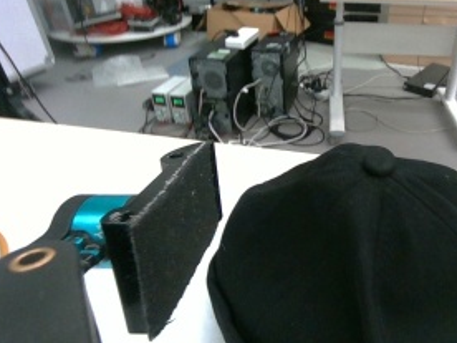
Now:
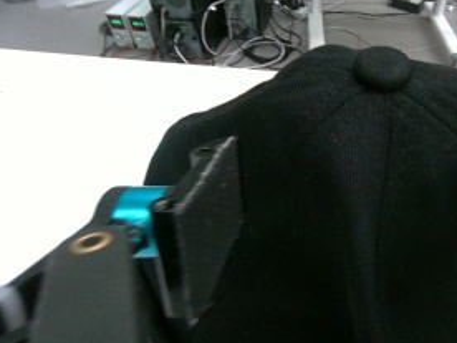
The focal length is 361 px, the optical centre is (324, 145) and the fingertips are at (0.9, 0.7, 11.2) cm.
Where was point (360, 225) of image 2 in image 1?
[364, 252]
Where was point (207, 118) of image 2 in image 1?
[271, 188]
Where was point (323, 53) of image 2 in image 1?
[345, 151]
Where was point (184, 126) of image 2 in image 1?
[255, 193]
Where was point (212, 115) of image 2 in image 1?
[274, 186]
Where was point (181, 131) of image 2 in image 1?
[253, 195]
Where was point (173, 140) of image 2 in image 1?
[248, 200]
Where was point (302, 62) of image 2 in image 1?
[332, 155]
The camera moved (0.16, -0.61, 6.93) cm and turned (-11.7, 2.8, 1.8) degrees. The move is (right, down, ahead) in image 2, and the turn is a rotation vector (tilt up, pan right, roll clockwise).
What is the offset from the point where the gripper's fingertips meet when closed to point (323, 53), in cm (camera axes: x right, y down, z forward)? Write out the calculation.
In image 1: (345, 151)
Lens distortion: small
Without the rotation = (345, 151) rotated by (11.7, -2.8, -1.8) degrees = (326, 76)
Disparity in y = 76 − 53 = 23 px
Pixels from centre = 76 − 145 = -69 px
Depth = (focal length × move down − pixels from centre × move ahead) ÷ disparity = (361 × (-0.61) − (-69) × 6.93) ÷ 23 = (-220.21 − (-478.17)) ÷ 23 = 257.96 ÷ 23 = 11.2 cm
Right of the camera = (x − centre x) × depth ÷ focal length = (323 − 324) × 11.2 ÷ 361 = 0.0 cm
Down from the camera = (y − centre y) × depth ÷ focal length = (53 − 145) × 11.2 ÷ 361 = -2.9 cm
Offset = (right, down, depth) − fingertips = (0.0, -2.9, 11.2) − (0.9, 0.7, 11.2) = (-0.9, -3.6, 0.0) cm
Between the fingers? no
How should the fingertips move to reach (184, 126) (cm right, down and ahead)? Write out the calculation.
In image 1: (255, 193)
Lens distortion: small
Without the rotation = (255, 193) rotated by (11.7, -2.8, -1.8) degrees = (237, 122)
Disparity in x = 237 − 184 = 53 px
Pixels from centre = 237 − 324 = -87 px
Depth = (focal length × move right − pixels from centre × move ahead) ÷ disparity = (361 × 0.16 − (-87) × 6.93) ÷ 53 = (57.76 − (-602.91)) ÷ 53 = 660.67 ÷ 53 = 12.5 cm
Right of the camera = (x − centre x) × depth ÷ focal length = (184 − 324) × 12.5 ÷ 361 = -4.8 cm
Down from the camera = (y − centre y) × depth ÷ focal length = (126 − 145) × 12.5 ÷ 361 = -0.7 cm
Offset = (right, down, depth) − fingertips = (-4.8, -0.7, 12.5) − (0.9, 0.7, 11.2) = (-5.7, -1.4, 1.3) cm
Between the fingers? no
